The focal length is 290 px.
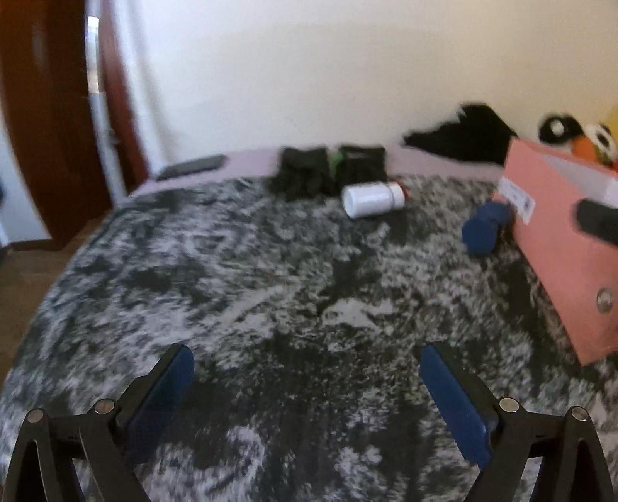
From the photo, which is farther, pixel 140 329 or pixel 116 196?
pixel 116 196

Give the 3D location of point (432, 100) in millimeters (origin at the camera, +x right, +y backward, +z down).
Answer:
(289, -554, -376)

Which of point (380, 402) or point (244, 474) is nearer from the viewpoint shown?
point (244, 474)

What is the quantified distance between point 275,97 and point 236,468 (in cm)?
69.3

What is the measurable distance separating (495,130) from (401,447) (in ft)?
2.27

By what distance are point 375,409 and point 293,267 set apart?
17.6 centimetres

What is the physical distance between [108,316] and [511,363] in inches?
16.88

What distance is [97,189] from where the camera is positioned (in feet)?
4.13

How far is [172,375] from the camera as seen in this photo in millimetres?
81

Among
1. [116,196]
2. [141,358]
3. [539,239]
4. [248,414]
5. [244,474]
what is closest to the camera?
[244,474]

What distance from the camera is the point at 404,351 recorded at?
0.767 feet

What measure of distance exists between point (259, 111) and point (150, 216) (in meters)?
0.38

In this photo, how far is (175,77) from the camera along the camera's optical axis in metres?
0.57

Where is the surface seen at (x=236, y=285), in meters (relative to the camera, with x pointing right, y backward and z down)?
(-0.077, -0.302, 0.026)

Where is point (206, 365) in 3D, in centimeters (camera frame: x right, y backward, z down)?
(-9.0, -23.2, 9.1)

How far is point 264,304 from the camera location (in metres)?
0.28

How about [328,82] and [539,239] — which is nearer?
[539,239]

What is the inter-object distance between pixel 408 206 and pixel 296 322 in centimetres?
24.9

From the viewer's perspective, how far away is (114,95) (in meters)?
0.58

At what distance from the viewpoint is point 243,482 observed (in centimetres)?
15.8

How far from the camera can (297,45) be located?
1.680ft

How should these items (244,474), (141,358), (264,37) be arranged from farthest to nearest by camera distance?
(264,37) > (141,358) > (244,474)

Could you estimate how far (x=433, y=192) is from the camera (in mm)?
429
